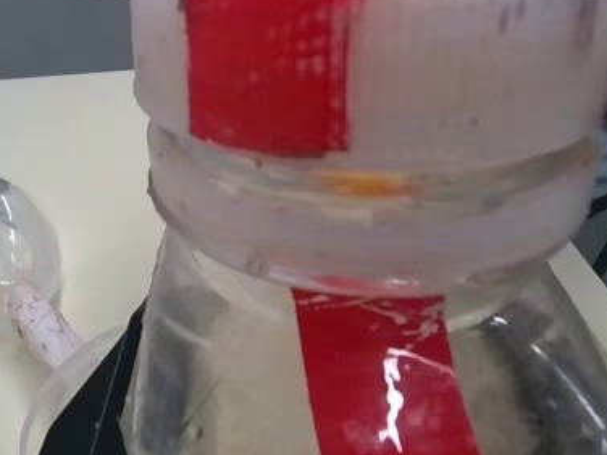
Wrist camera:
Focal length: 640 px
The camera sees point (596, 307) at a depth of 31 centimeters.
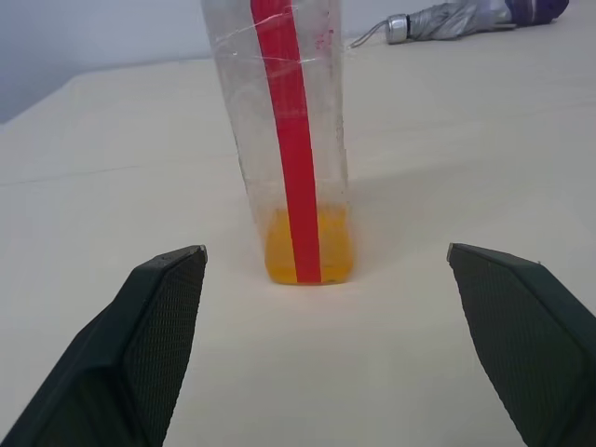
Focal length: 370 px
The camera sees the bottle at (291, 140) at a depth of 14 centimeters.
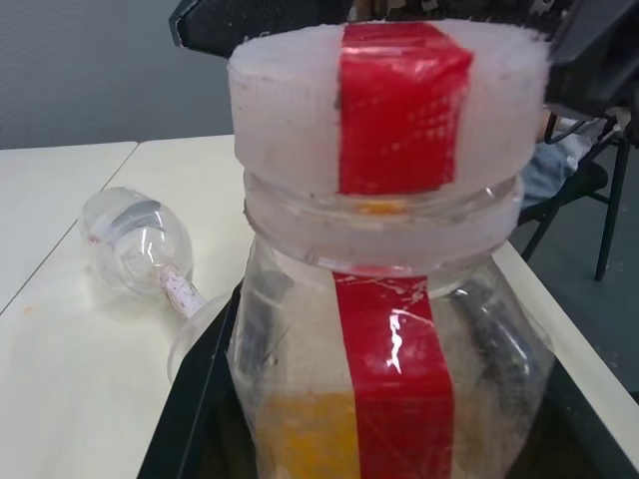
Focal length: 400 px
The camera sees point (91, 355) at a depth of 25 centimeters.
